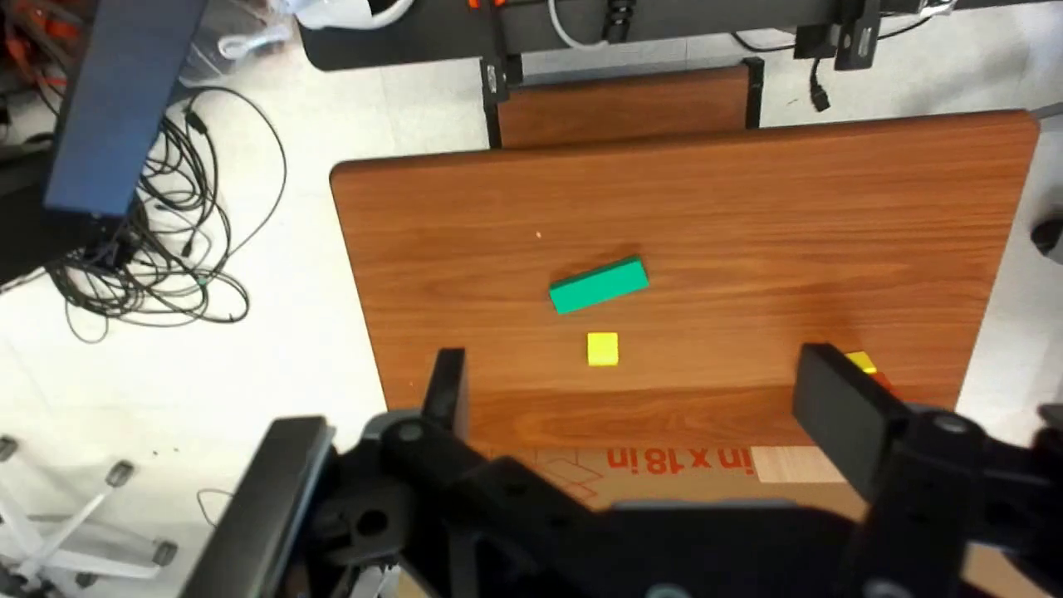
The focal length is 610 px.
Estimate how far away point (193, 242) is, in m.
1.502
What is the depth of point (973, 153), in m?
0.495
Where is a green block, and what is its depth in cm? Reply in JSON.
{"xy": [610, 281], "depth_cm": 56.8}
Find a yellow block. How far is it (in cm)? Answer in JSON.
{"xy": [603, 341], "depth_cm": 60.9}
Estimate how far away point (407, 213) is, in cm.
56.6
